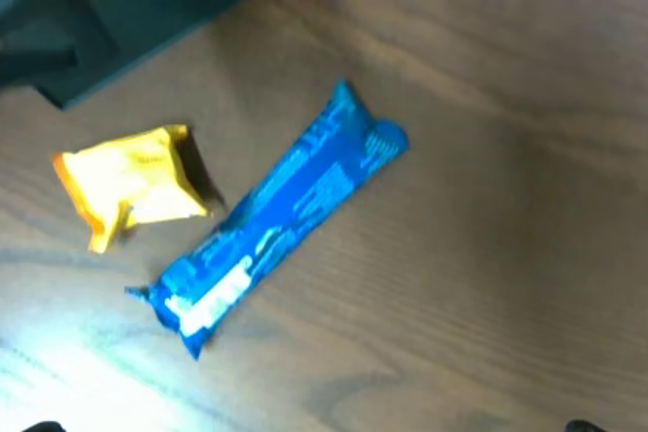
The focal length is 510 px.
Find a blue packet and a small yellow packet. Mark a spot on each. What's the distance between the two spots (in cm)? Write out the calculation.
Blue packet: at (350, 145), depth ≈ 28.3 cm
Small yellow packet: at (129, 188), depth ≈ 28.7 cm
Offset across the image ≈ 12.8 cm
Depth offset = 28.7 − 28.3 = 0.4 cm
Total distance = √(offset across the image² + depth offset²) = √(12.8² + 0.4²) = 12.8 cm
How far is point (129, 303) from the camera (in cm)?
31.2
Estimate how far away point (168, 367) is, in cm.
31.3
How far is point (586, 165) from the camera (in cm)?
34.0
